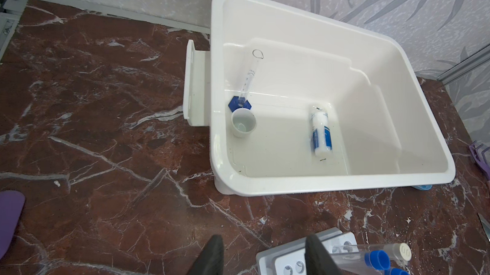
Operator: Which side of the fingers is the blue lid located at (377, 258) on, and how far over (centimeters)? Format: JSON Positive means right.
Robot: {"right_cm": 10.9}
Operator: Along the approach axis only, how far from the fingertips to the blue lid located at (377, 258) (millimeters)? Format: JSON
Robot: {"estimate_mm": 61}
